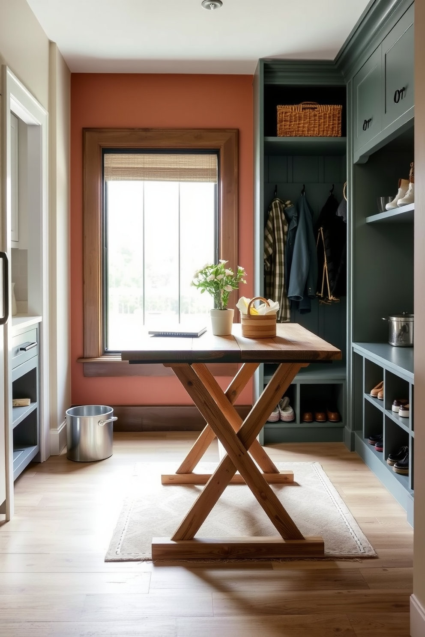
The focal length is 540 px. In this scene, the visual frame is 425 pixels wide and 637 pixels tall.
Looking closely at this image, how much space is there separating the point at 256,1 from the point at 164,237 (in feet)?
5.89

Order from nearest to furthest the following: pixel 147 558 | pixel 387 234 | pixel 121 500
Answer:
pixel 147 558, pixel 121 500, pixel 387 234

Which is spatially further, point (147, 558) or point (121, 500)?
point (121, 500)

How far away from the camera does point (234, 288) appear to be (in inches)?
102

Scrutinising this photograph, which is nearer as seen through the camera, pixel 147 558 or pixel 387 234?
pixel 147 558

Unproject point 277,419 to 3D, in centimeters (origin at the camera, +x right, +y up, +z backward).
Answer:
(47, -74, -396)

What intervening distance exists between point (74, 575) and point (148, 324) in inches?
94.6

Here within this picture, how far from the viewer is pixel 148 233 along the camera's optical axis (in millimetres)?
4301

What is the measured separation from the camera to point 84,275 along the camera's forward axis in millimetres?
4188

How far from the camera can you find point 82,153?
13.6ft

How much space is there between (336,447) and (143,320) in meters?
1.75

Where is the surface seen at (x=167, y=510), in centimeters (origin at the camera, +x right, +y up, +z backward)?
(-22, -95, -271)

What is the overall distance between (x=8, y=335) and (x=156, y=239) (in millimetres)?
1860

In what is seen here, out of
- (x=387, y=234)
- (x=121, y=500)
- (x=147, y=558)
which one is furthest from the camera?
(x=387, y=234)

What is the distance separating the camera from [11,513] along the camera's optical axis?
267 cm

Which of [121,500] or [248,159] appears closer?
[121,500]

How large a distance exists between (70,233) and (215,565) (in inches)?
109

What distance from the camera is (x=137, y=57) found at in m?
3.84

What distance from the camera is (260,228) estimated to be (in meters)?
3.93

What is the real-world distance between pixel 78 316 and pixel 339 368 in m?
2.05

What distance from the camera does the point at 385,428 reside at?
3.11m

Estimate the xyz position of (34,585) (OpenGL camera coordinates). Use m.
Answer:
(-0.68, -1.02, -2.07)

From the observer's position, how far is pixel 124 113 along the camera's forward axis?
4.16 m
